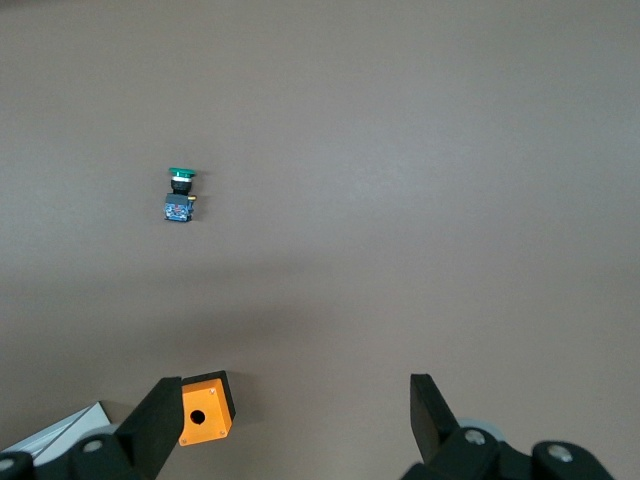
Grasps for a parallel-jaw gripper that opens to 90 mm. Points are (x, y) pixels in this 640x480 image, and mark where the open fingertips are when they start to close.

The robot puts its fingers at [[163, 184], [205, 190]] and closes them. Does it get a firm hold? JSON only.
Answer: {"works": true}

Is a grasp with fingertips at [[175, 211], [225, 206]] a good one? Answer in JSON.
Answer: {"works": false, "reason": "finger_hits_object"}

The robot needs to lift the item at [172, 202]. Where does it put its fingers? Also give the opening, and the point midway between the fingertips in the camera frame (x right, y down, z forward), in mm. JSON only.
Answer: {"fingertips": [[162, 176], [208, 212]], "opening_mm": 88, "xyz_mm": [-209, -71, 589]}

